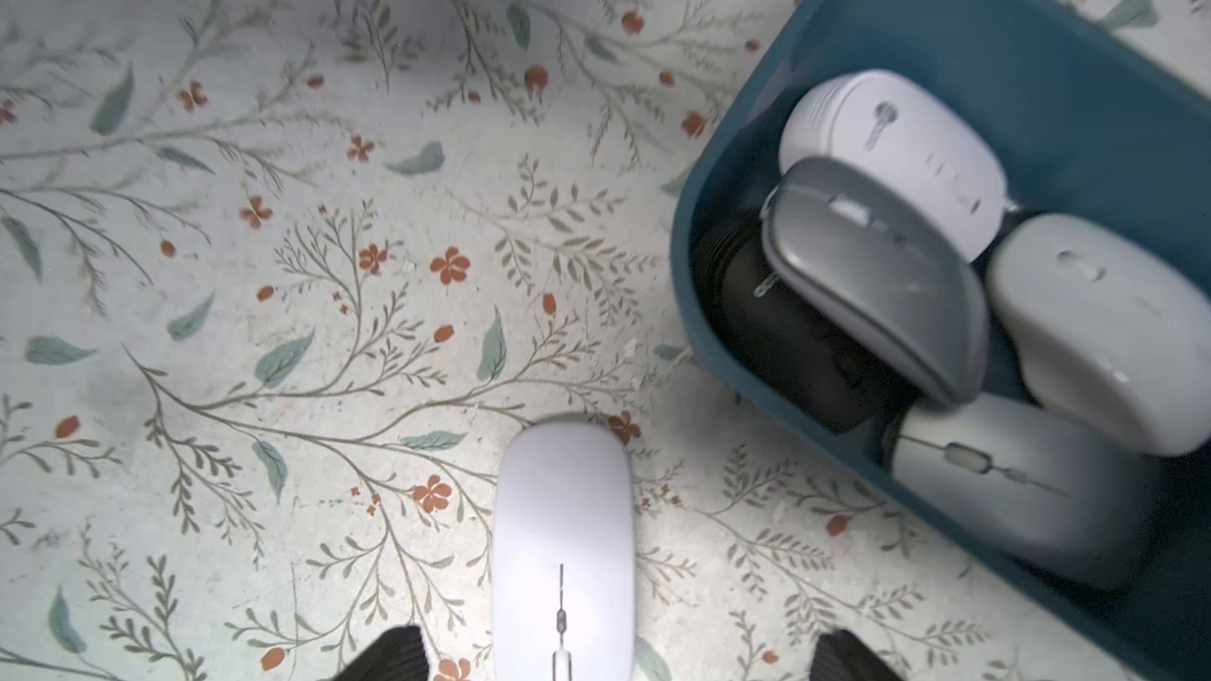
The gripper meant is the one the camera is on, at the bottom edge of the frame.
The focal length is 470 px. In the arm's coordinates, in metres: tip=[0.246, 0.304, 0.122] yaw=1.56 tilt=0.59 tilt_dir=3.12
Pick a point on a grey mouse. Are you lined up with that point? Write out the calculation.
Grey mouse: pixel (1041, 487)
Spot straight below the gripper: (623, 553)
Error right in the picture ≈ 0.162 m
Error up in the picture ≈ 0.026 m
Picture right, in the arm's axes = (cos(yaw), sin(yaw)) = (cos(1.56), sin(1.56)) = (0.011, 1.000)
Picture up, in the arm's axes = (-sin(yaw), cos(yaw)) = (-1.000, 0.011)
Move = error right × picture right + error up × picture up = 0.162 × (0.011, 1.000) + 0.026 × (-1.000, 0.011) = (-0.024, 0.162) m
Target = tip + move = (0.246, 0.304) + (-0.024, 0.162) = (0.222, 0.466) m
Distance to move = √((-0.024)² + 0.162²) = 0.164 m
Lined up (within 0.02 m)? 0.164 ≥ 0.02, so no
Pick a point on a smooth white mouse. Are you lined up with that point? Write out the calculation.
Smooth white mouse: pixel (562, 566)
Spot straight below the gripper: (623, 553)
Error right in the picture ≈ -0.024 m
Error up in the picture ≈ -0.005 m
Picture right, in the arm's axes = (cos(yaw), sin(yaw)) = (cos(1.56), sin(1.56)) = (0.011, 1.000)
Picture up, in the arm's axes = (-sin(yaw), cos(yaw)) = (-1.000, 0.011)
Move = error right × picture right + error up × picture up = -0.024 × (0.011, 1.000) + (-0.005) × (-1.000, 0.011) = (0.005, -0.024) m
Target = tip + move = (0.246, 0.304) + (0.005, -0.024) = (0.251, 0.280) m
Distance to move = √(0.005² + (-0.024)²) = 0.025 m
Lined up (within 0.02 m)? 0.025 ≥ 0.02, so no
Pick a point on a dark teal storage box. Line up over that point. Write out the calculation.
Dark teal storage box: pixel (1116, 150)
Spot straight below the gripper: (623, 553)
Error right in the picture ≈ 0.187 m
Error up in the picture ≈ 0.146 m
Picture right, in the arm's axes = (cos(yaw), sin(yaw)) = (cos(1.56), sin(1.56)) = (0.011, 1.000)
Picture up, in the arm's axes = (-sin(yaw), cos(yaw)) = (-1.000, 0.011)
Move = error right × picture right + error up × picture up = 0.187 × (0.011, 1.000) + 0.146 × (-1.000, 0.011) = (-0.144, 0.189) m
Target = tip + move = (0.246, 0.304) + (-0.144, 0.189) = (0.102, 0.493) m
Distance to move = √((-0.144)² + 0.189²) = 0.238 m
Already lined up (within 0.02 m)? 0.238 ≥ 0.02, so no
